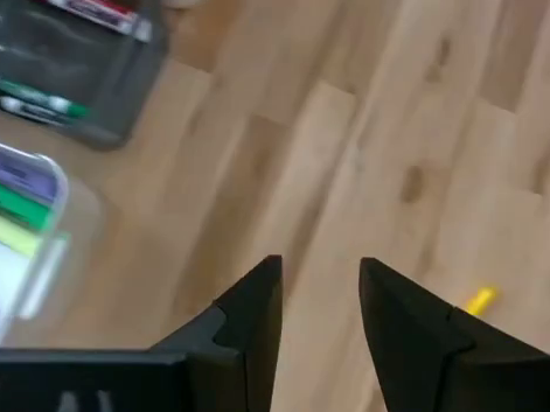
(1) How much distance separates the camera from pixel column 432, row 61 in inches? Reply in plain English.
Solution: Roughly 13.3 in from the viewpoint.
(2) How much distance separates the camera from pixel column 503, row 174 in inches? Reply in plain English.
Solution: Roughly 12.7 in from the viewpoint.
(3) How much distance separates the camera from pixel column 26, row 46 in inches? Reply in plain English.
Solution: Roughly 12.8 in from the viewpoint.
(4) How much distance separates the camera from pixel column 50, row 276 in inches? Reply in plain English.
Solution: Roughly 10.0 in from the viewpoint.
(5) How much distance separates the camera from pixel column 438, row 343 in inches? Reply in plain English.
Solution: Roughly 2.4 in from the viewpoint.
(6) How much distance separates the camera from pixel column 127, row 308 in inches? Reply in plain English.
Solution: Roughly 11.8 in from the viewpoint.
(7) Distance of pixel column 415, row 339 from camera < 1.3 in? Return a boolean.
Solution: False
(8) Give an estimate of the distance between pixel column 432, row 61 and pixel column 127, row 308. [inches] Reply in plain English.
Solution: Close to 13.3 in.
